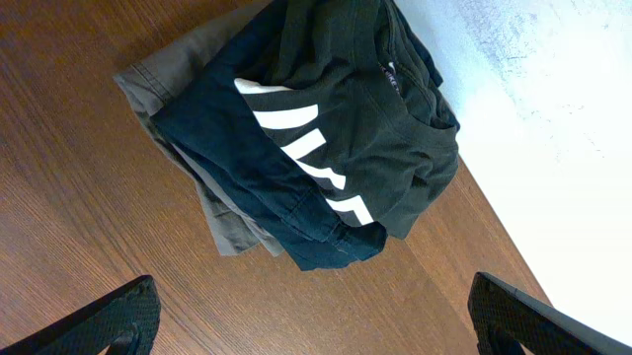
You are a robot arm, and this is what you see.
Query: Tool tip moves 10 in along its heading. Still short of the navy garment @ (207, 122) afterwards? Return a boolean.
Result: false
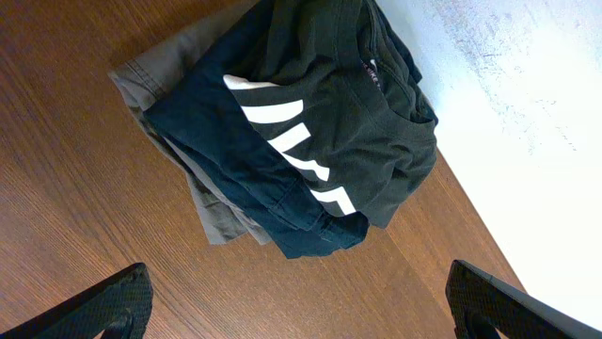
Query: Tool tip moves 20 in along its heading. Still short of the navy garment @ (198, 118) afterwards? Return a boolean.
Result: false
